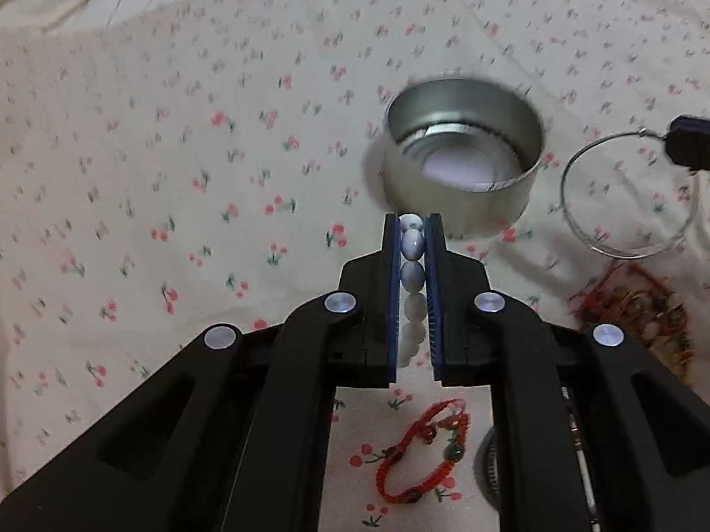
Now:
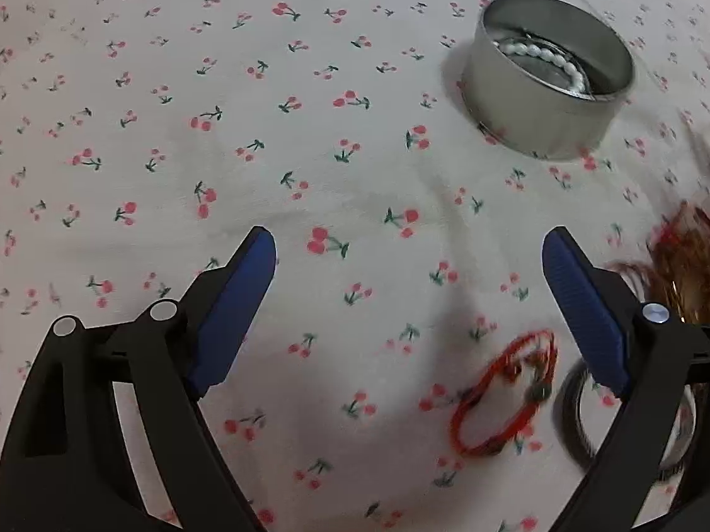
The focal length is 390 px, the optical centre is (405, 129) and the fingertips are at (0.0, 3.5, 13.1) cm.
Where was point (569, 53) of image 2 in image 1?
[488, 128]
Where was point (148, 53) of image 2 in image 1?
[112, 168]
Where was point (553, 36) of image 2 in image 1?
[469, 115]
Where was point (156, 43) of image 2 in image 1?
[118, 158]
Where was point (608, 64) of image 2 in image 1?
[524, 136]
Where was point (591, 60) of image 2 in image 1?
[509, 132]
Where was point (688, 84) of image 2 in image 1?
[624, 131]
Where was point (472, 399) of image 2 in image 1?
[394, 456]
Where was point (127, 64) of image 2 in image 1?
[95, 179]
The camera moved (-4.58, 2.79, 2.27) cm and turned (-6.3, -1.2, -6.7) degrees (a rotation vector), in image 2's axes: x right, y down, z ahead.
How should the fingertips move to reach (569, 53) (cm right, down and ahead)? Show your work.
Match in image 1: (488, 128)
Lens distortion: too large to triangulate
Estimated depth ~ 25.3 cm
Right of the camera ~ 11.5 cm
Down from the camera ~ -5.3 cm
From the fingertips = (right, down, depth) - fingertips = (11.5, -5.3, 25.3) - (0.0, 3.5, 13.1) = (11.5, -8.8, 12.2) cm
Between the fingers? no
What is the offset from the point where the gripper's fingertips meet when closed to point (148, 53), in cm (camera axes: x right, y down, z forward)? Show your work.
Match in image 1: (112, 168)
Lens distortion: too large to triangulate
Estimated depth ~ 20.6 cm
Right of the camera ~ -16.4 cm
Down from the camera ~ -4.9 cm
From the fingertips = (right, down, depth) - fingertips = (-16.4, -4.9, 20.6) - (0.0, 3.5, 13.1) = (-16.4, -8.4, 7.5) cm
Between the fingers? no
